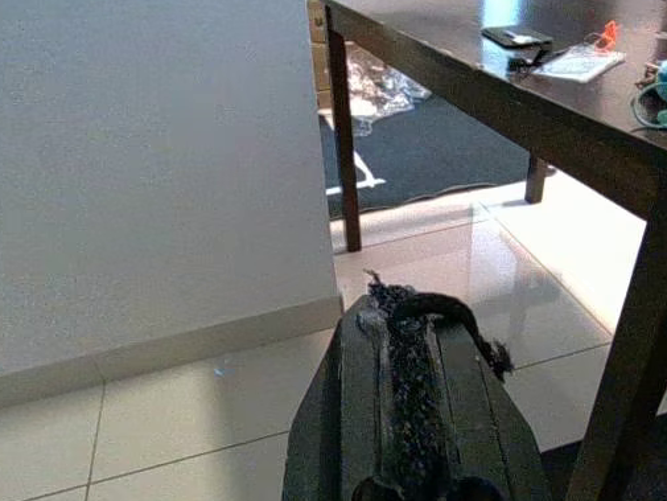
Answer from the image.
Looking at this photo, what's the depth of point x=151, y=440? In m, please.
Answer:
1.002 m
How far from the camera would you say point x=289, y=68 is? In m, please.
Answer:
0.923 m
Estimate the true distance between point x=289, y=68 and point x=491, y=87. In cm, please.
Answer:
44.6 cm
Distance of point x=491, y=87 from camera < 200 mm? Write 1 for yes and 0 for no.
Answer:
0
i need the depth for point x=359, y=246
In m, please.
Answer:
1.415 m
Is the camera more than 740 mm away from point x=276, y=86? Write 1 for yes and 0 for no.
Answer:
1
